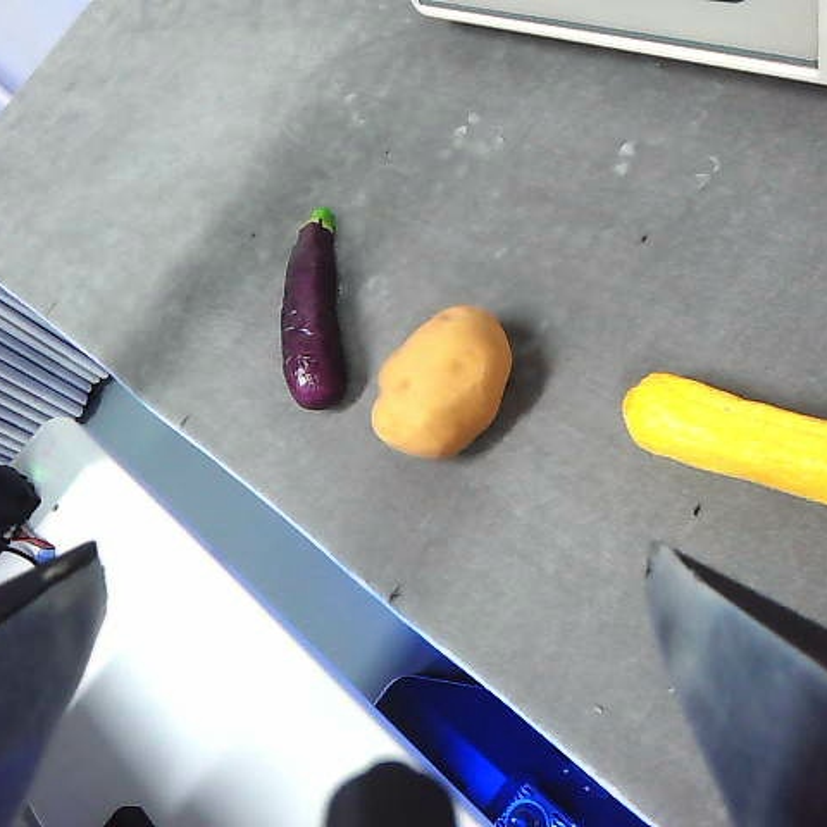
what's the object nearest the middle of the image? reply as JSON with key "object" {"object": "potato"}
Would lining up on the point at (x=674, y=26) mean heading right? yes
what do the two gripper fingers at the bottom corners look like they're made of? dark metal or plastic
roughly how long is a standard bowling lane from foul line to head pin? 60 feet, about 18.3 m
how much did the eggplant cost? can't tell from the photo
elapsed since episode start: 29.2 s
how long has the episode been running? 29.2 s
